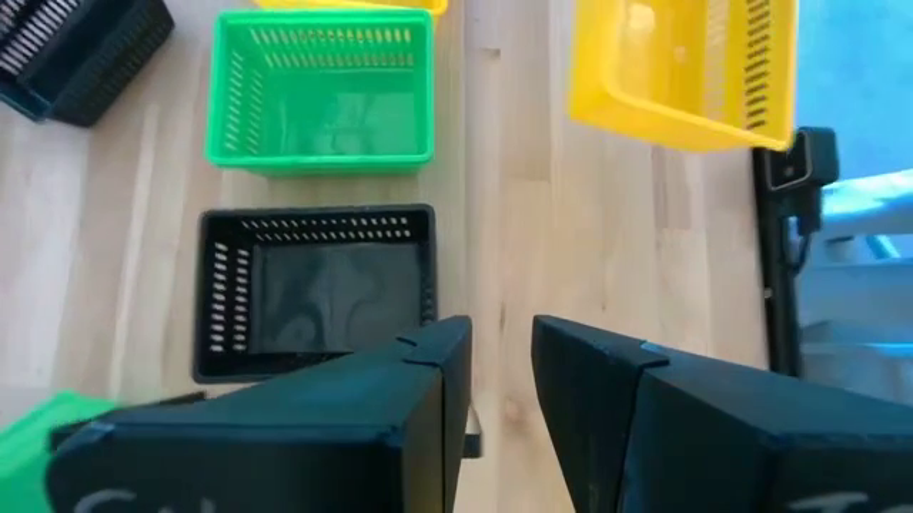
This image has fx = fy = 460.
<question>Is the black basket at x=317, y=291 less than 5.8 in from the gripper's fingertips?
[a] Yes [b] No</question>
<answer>[b]</answer>
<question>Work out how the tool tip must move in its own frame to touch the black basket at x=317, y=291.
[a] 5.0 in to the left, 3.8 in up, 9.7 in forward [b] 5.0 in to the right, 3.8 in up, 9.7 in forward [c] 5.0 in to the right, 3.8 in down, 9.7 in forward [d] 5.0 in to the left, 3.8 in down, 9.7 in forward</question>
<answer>[d]</answer>
